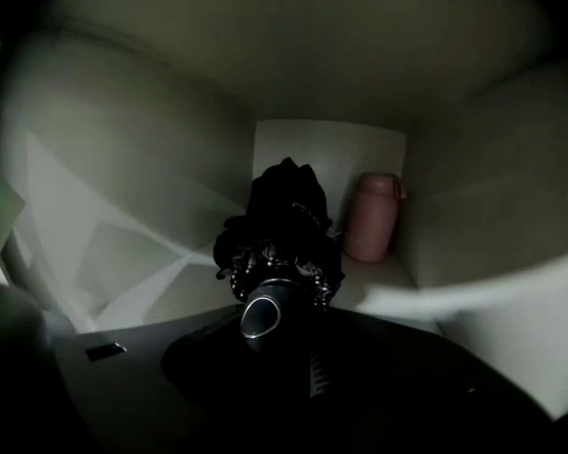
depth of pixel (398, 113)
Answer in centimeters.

Pixel (398, 113) sits 16.8 centimeters from the camera.

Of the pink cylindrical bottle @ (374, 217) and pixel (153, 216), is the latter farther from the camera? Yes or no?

No.

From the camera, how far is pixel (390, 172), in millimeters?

The distance between the lens and pixel (390, 172) is 246 millimeters.

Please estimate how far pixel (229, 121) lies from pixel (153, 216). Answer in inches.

distance from pixel (229, 121) to pixel (153, 216) is roughly 7.3 inches

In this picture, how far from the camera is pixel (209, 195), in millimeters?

In camera coordinates, pixel (209, 195) has a depth of 226 millimeters.

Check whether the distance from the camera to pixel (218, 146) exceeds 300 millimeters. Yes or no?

No.

